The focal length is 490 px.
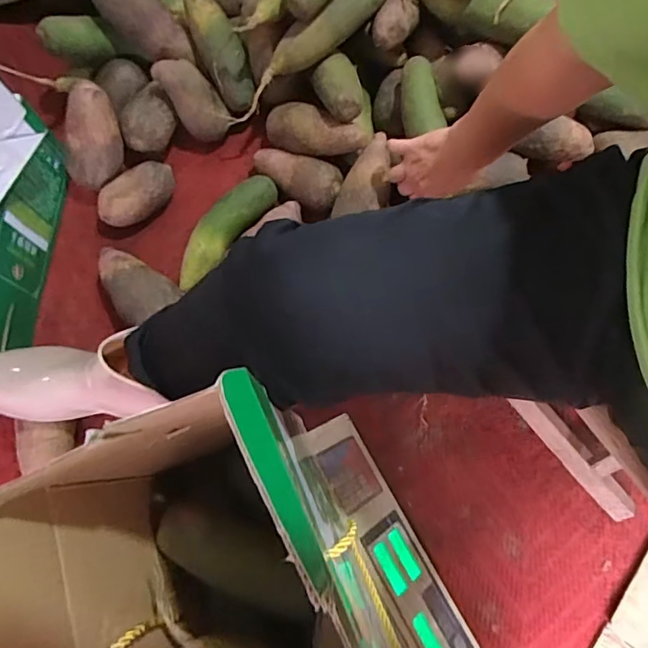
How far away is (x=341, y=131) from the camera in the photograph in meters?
0.664

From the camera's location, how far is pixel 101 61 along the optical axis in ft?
2.415

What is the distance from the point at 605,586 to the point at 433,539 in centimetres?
21.8

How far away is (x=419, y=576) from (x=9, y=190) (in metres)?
0.676

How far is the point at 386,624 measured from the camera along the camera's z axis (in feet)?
1.230

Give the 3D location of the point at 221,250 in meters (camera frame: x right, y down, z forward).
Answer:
(-0.142, -0.102, 0.685)

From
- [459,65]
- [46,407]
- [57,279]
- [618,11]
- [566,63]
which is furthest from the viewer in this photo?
[57,279]

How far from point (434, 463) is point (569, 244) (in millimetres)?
390

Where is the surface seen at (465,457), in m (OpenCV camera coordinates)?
(0.188, 0.176, 0.649)

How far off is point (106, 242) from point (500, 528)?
0.683 m

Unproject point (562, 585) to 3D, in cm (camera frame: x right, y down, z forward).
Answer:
(29.5, 32.3, 60.6)

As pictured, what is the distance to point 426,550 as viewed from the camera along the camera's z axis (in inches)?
23.92

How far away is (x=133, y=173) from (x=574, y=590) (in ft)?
2.621

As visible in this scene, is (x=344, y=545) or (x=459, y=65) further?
(x=459, y=65)

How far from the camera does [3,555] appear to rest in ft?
0.831

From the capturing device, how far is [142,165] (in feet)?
2.312

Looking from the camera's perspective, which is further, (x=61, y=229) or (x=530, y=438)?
(x=61, y=229)

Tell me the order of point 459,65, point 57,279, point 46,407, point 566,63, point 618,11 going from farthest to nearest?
point 57,279, point 459,65, point 46,407, point 566,63, point 618,11

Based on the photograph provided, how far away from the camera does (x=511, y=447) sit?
0.652 meters

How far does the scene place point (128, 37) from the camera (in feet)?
2.348

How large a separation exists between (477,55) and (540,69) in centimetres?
31.2

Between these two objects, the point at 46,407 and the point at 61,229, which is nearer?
the point at 46,407

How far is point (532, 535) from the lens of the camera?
621 millimetres
